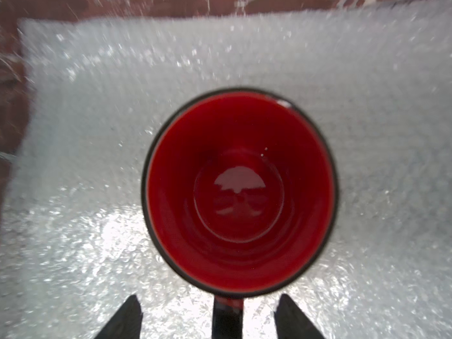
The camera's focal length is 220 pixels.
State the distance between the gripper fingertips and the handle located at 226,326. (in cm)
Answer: 1.7 cm
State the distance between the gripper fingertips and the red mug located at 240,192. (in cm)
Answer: 9.5 cm
